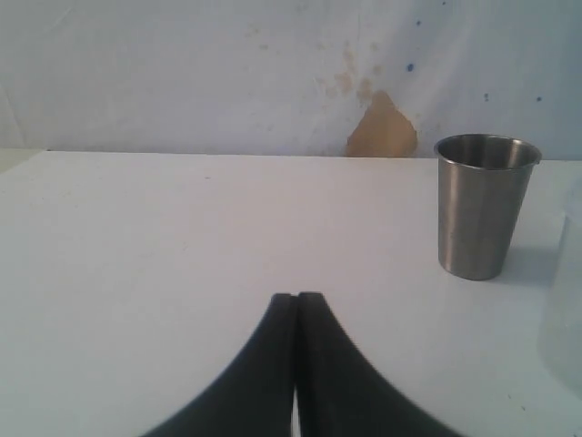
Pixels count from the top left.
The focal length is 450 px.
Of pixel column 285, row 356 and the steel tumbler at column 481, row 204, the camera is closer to pixel column 285, row 356.
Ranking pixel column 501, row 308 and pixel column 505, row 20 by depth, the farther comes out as pixel column 505, row 20.
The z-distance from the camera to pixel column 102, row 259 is 482 millimeters.
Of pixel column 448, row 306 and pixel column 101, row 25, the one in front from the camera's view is pixel column 448, row 306.
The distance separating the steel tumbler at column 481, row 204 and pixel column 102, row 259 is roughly 381 millimeters.
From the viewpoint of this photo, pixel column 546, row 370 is 338 millimeters away.
